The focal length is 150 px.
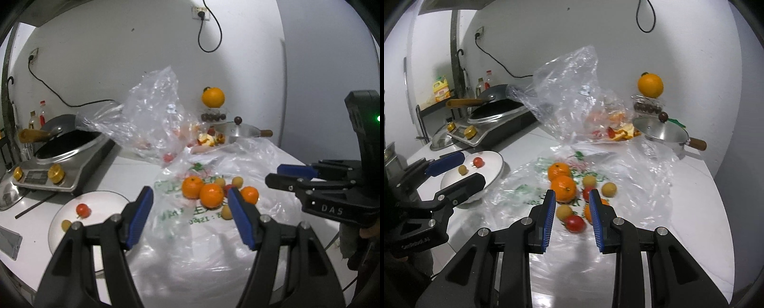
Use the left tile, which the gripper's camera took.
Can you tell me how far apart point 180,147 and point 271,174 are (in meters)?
0.289

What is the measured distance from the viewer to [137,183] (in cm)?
32.9

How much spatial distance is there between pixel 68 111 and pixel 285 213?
2.978 ft

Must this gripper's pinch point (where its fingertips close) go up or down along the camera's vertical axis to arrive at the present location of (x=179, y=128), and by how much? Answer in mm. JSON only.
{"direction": "up", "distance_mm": 107}

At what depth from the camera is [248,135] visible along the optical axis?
1.581ft

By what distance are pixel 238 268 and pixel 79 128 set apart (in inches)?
21.55

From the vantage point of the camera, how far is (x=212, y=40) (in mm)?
556

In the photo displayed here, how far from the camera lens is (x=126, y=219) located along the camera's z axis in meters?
0.075

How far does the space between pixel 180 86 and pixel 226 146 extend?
43.9 cm

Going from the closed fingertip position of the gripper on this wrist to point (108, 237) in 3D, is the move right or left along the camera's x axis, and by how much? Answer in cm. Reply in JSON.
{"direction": "left", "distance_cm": 4.1}

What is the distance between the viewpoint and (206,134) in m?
0.554

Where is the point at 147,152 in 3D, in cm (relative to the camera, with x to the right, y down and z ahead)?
(-12.2, -0.2, 41.2)

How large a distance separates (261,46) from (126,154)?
913 millimetres

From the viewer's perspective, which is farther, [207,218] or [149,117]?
[149,117]

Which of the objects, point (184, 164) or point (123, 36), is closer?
point (184, 164)

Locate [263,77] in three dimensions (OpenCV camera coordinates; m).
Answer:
(0.429, -0.437, 0.686)

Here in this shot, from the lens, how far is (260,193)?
0.890 ft

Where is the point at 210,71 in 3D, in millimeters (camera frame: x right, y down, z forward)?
(103, -396, 624)

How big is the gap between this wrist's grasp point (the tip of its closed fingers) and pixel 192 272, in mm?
116

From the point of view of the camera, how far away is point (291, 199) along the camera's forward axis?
232mm

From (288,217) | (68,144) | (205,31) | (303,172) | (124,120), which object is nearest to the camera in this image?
(303,172)

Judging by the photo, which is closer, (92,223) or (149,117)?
(92,223)

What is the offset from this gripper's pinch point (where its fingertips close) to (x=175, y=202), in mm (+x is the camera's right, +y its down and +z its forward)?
(-26, 60, 134)

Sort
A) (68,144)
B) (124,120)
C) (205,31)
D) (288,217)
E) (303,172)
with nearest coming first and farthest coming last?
(303,172) < (288,217) < (68,144) < (124,120) < (205,31)

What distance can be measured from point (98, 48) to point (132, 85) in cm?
28.1

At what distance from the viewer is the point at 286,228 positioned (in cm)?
6.3

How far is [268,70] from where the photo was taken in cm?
67.1
